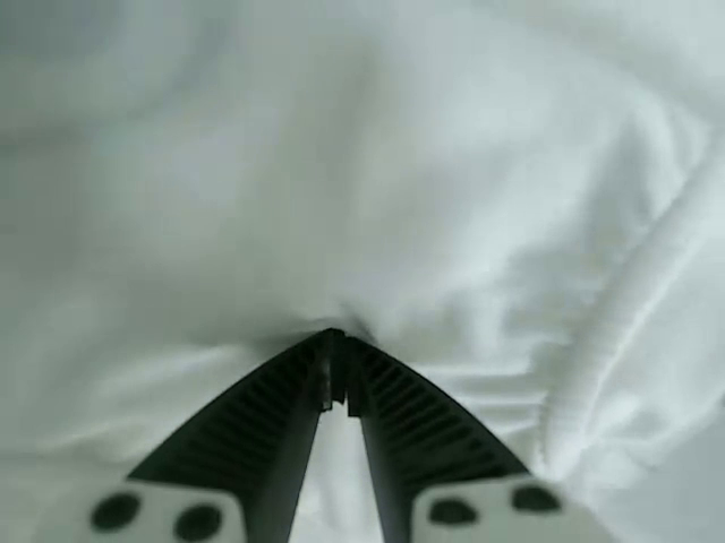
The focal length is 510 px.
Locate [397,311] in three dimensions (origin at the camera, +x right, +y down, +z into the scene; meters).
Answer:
(0.006, 0.010, 0.131)

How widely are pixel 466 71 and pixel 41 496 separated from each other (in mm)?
157

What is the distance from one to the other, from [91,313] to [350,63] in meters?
0.082

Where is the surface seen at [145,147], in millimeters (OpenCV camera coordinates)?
(-47, -26, 106)

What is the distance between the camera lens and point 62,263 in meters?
0.115

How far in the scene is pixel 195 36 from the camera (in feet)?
0.316

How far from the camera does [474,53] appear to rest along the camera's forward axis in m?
0.105

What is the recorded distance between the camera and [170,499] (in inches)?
2.91

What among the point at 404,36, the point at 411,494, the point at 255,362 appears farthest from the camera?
the point at 255,362

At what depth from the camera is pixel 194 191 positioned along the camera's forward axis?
109mm

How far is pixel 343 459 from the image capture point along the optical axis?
142 millimetres

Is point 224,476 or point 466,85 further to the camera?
point 466,85

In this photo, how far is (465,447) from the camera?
0.299ft

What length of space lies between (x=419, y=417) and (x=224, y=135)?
6.9cm

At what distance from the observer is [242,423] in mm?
96

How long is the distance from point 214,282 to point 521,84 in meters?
0.081

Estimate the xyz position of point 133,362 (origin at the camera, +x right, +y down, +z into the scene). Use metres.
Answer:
(-0.060, 0.022, 0.127)

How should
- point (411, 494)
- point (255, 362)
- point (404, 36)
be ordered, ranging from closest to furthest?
point (411, 494)
point (404, 36)
point (255, 362)

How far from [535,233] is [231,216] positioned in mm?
72

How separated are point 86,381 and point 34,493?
0.143 ft

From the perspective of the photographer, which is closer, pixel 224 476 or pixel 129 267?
pixel 224 476

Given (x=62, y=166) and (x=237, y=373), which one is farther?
(x=237, y=373)

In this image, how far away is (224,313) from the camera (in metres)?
0.124
